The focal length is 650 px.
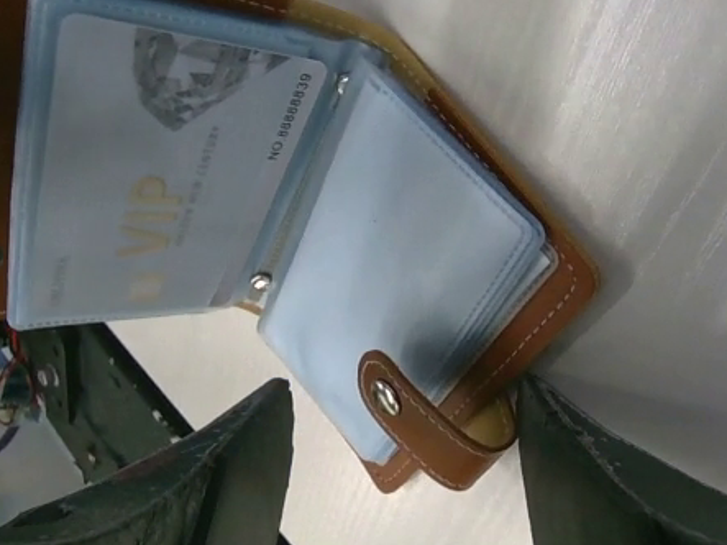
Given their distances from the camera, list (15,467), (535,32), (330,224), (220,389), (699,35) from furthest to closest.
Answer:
(15,467) → (220,389) → (330,224) → (535,32) → (699,35)

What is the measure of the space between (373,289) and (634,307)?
6.4 centimetres

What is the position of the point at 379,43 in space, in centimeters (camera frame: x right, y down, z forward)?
(0.4, -5.2, 15.0)

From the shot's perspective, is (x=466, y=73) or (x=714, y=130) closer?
(x=714, y=130)

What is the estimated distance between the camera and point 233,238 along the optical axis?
6.80 inches

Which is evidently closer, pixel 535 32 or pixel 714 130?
pixel 714 130

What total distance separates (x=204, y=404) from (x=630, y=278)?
0.674 ft

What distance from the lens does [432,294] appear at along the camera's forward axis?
0.148 meters

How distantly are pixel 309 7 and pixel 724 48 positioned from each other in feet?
0.280

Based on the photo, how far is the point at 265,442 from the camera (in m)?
0.118

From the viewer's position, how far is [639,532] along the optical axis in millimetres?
68

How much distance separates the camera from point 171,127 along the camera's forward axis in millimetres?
139

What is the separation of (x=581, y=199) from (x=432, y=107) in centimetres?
4.0

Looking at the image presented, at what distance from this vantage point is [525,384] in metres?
0.137

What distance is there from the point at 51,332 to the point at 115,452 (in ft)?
0.247

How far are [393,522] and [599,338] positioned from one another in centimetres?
10.4

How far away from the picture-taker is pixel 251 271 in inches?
7.32

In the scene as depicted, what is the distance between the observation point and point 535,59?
0.416 feet

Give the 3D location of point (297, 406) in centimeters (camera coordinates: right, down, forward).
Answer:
(-2.3, 4.7, 22.6)

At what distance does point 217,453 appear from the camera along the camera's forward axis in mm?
98

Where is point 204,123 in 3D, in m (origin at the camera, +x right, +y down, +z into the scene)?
(-0.033, -0.031, 0.142)

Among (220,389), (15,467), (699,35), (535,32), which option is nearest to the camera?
(699,35)

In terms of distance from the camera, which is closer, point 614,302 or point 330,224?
point 614,302
